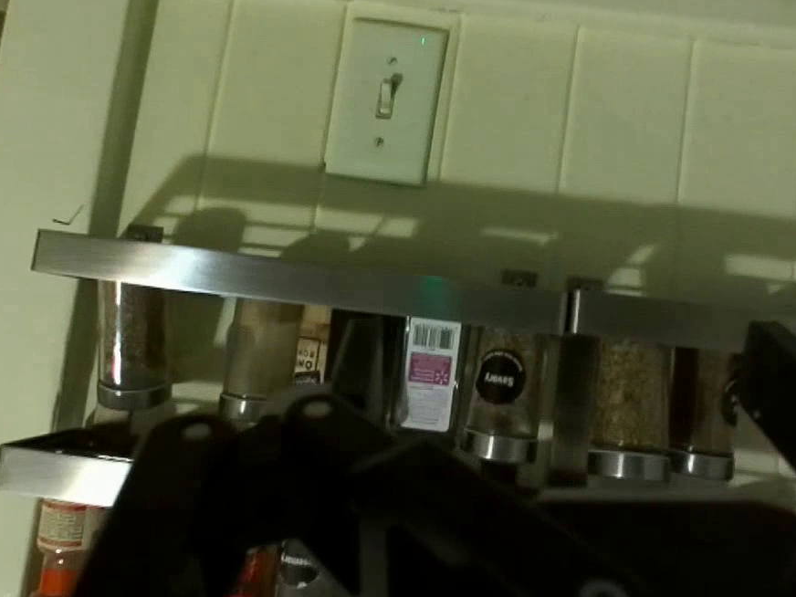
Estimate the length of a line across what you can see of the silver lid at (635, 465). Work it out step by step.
Actual size ≈ 4.2 cm
Opposite edges: (588, 461), (669, 468)
Apparent size = √((669 - 588)² + (468 - 461)²) = 81 px
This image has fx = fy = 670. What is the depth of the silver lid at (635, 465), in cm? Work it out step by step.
Distance = focal length × actual size / apparent size = 670 × 4.2 / 81 = 34.7 cm
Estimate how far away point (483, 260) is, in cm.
45.5
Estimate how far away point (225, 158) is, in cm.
46.5
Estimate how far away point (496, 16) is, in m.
0.469
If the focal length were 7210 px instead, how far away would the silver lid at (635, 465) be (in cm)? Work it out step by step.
Distance = focal length × actual size / apparent size = 7210 × 4.2 / 81 = 373.9 cm
